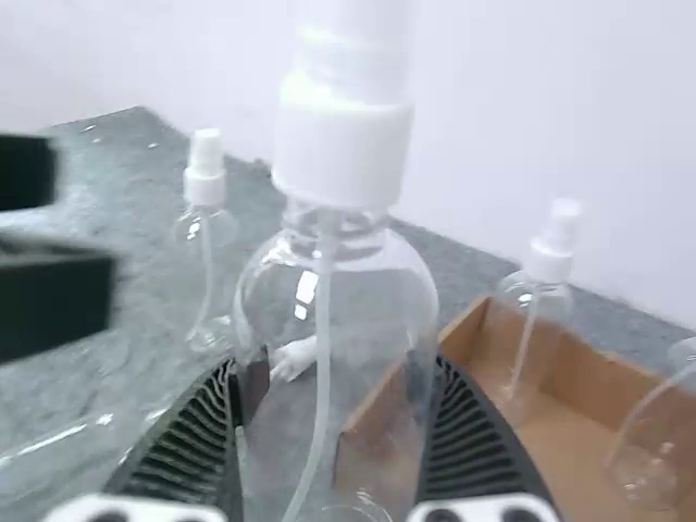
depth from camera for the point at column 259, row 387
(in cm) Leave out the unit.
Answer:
10.3
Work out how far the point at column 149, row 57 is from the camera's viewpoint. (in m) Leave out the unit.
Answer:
0.686
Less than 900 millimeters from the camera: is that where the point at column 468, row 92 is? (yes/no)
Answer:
yes
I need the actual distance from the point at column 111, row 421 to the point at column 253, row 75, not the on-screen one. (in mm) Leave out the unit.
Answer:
446
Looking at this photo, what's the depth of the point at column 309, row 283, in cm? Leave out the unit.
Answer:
9.4
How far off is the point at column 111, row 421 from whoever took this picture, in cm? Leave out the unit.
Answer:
28.7
